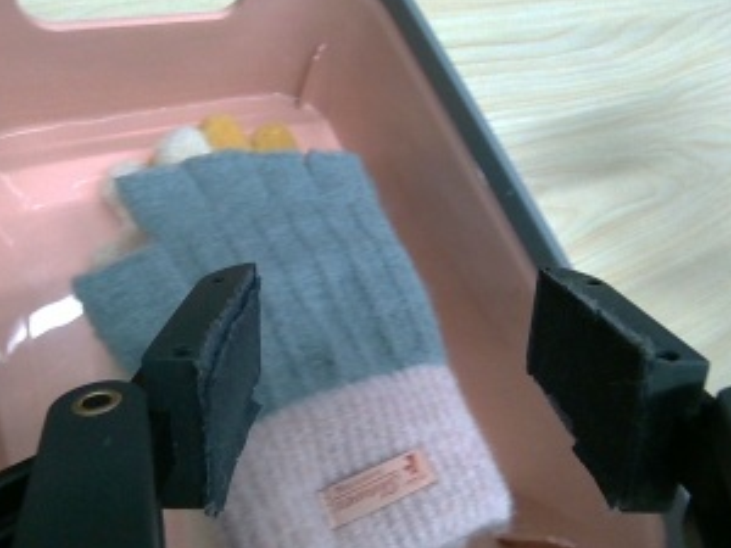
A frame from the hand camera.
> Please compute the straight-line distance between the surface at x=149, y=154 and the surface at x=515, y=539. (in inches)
9.0 in
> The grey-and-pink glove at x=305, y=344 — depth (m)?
0.157 m
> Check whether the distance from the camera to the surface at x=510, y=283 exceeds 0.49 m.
No
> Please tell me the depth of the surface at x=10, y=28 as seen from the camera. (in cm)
19.1 cm
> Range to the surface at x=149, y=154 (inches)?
9.6 in
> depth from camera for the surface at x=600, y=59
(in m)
0.391 m
